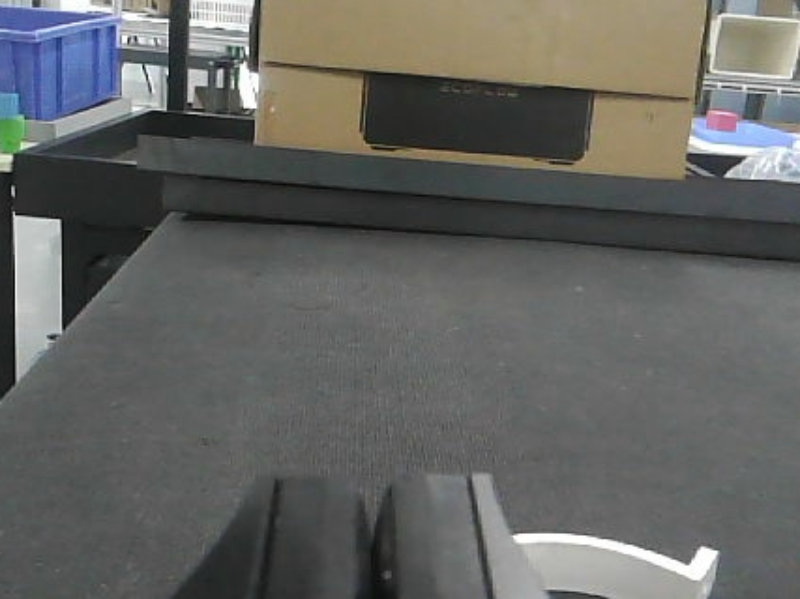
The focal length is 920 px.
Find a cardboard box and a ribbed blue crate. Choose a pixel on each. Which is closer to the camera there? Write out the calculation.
Cardboard box: at (396, 51), depth ~ 94.7 cm
Ribbed blue crate: at (49, 57), depth ~ 152.3 cm
Comparison: 94.7 < 152.3
Answer: cardboard box
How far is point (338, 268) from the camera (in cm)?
83.4
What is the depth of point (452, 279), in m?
0.821
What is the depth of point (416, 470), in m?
0.487
